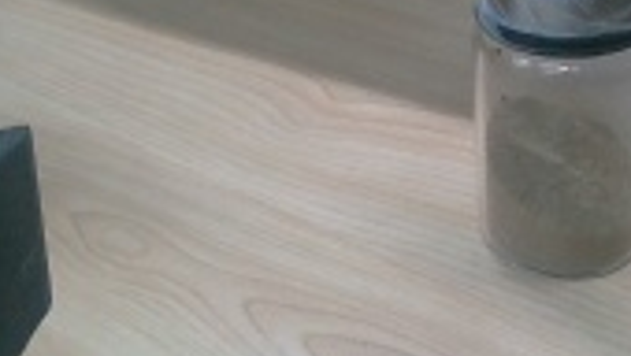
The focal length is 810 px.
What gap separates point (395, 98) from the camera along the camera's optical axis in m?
0.43

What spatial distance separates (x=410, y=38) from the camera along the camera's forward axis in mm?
483

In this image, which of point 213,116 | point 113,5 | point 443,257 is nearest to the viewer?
point 443,257

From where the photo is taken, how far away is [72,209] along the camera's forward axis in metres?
0.40

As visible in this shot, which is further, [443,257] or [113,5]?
[113,5]

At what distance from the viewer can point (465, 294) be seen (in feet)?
1.01

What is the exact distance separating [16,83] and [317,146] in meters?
0.23

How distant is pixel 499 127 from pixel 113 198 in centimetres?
20.7

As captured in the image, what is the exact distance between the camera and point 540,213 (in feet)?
0.95

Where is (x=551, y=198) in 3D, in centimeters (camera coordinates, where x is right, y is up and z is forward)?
(8.3, -0.7, 28.3)

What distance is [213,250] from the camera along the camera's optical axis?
1.175ft

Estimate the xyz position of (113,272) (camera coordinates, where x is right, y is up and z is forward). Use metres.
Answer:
(-0.087, -0.040, 0.359)

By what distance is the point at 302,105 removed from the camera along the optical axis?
0.44 m

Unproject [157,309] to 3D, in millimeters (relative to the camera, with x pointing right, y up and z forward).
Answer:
(-63, -52, 335)

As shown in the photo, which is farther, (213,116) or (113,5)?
(113,5)

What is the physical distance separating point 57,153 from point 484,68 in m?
0.27

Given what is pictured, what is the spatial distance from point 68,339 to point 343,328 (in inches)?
4.35

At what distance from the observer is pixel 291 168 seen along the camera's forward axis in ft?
1.30

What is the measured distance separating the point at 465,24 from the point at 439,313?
0.24 metres

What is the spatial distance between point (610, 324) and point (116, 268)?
204mm

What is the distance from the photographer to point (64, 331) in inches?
13.20

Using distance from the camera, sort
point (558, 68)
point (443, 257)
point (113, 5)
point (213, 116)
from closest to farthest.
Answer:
1. point (558, 68)
2. point (443, 257)
3. point (213, 116)
4. point (113, 5)

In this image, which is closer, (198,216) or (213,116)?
(198,216)
